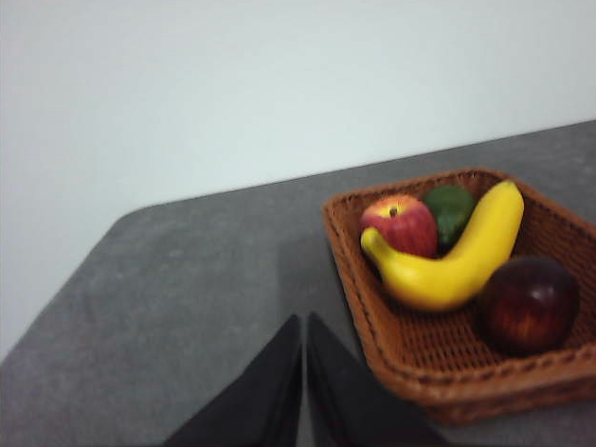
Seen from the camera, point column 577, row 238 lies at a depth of 33.0 cm.
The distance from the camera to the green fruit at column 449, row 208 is 40.1 cm.
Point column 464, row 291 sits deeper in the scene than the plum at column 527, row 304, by 5.2 cm.
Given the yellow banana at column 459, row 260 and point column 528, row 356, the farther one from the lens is the yellow banana at column 459, row 260.
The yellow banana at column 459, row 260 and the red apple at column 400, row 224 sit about 5.5 cm from each other.
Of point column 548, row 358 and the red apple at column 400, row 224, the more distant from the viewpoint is the red apple at column 400, row 224.
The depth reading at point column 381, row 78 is 68.2 cm.
